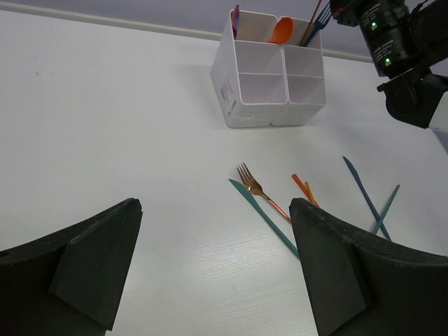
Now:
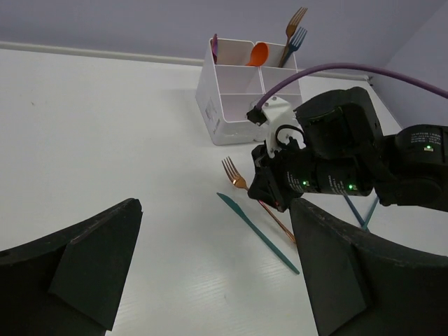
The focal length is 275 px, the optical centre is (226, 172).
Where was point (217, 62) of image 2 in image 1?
[237, 37]
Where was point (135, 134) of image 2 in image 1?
[145, 112]
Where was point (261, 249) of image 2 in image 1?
[272, 240]
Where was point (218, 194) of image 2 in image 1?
[230, 180]
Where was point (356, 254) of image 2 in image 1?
on the gripper
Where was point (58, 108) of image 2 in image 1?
[65, 79]
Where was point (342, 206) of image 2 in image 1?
[358, 200]
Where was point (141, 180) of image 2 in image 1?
[150, 161]
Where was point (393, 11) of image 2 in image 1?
out of view
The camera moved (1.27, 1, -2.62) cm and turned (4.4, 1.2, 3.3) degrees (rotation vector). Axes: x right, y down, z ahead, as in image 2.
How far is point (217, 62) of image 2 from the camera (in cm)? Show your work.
Match in image 1: (237, 37)
Lens distortion: small
Without the rotation = (237, 37) rotated by (-4.4, -1.2, -3.3) degrees = (224, 62)
Parallax in x = 224 - 217 = 7 px, too small to triangulate
Estimated depth ≈ 53.3 cm
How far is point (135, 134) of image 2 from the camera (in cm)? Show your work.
Match in image 1: (145, 112)
Lens distortion: small
Without the rotation = (145, 112) rotated by (-4.4, -1.2, -3.3) degrees = (137, 138)
Parallax in y = 138 - 134 = 4 px, too small to triangulate
Estimated depth ≈ 49.0 cm
